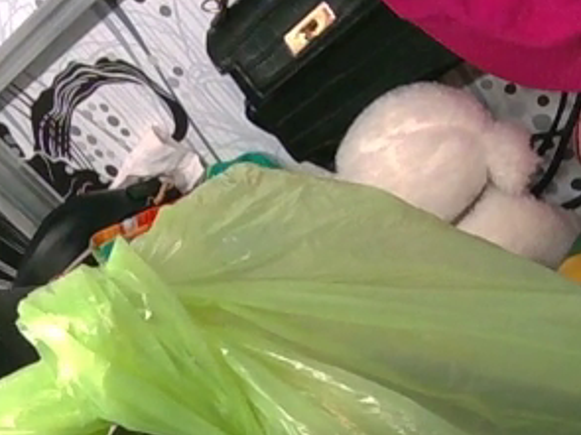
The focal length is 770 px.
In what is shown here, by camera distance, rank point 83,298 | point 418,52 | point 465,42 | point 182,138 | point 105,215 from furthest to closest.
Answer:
point 182,138
point 105,215
point 418,52
point 465,42
point 83,298

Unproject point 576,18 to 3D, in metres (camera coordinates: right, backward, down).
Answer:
(0.162, -0.493, -0.113)

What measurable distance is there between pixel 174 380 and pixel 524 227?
0.541 m

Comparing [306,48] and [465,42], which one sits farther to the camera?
[306,48]

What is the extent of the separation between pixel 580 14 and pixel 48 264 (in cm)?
47.9

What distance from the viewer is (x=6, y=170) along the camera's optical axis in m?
0.853

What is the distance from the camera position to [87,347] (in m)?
0.112

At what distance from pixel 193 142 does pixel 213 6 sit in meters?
0.186

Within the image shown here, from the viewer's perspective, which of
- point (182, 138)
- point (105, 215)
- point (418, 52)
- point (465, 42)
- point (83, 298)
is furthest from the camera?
point (182, 138)

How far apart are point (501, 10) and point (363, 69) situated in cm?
14.5

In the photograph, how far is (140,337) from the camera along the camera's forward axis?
11.6 cm

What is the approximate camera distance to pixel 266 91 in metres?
0.631

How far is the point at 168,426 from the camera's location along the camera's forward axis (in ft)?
0.364

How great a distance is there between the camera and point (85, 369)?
0.361 feet

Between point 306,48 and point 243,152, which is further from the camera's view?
point 243,152

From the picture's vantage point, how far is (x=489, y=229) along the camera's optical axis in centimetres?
60.8

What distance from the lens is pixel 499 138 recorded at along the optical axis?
1.928 ft

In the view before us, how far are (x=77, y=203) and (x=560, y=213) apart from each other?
0.428 m

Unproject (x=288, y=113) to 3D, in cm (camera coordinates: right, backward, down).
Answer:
(-0.4, -64.9, -8.4)

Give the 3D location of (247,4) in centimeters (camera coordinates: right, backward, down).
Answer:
(-3.6, -62.2, -16.4)

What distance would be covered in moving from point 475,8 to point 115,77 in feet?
1.298

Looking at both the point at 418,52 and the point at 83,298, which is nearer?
the point at 83,298

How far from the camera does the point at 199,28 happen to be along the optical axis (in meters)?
0.712
